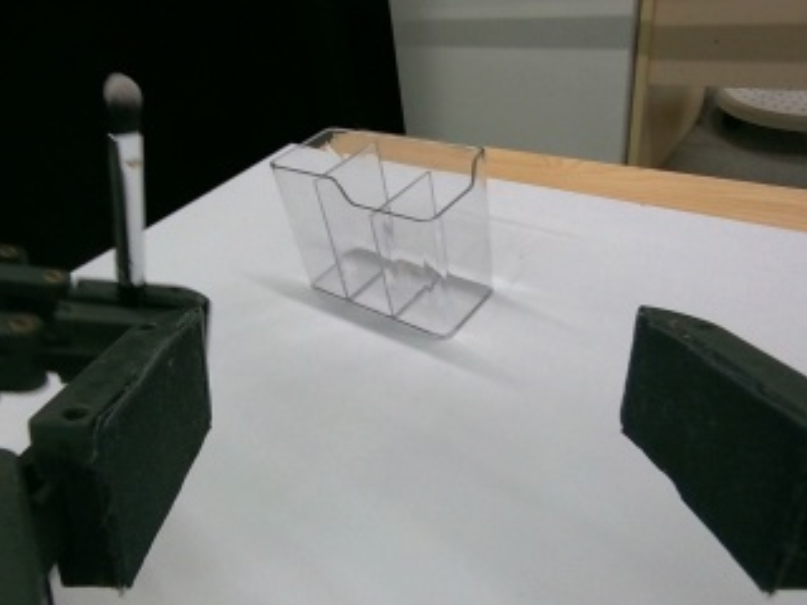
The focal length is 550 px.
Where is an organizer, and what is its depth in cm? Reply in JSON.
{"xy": [392, 205], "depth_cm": 32.4}
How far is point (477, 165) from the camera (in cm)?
30.4
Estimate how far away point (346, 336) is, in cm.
36.2
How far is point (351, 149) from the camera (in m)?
0.37
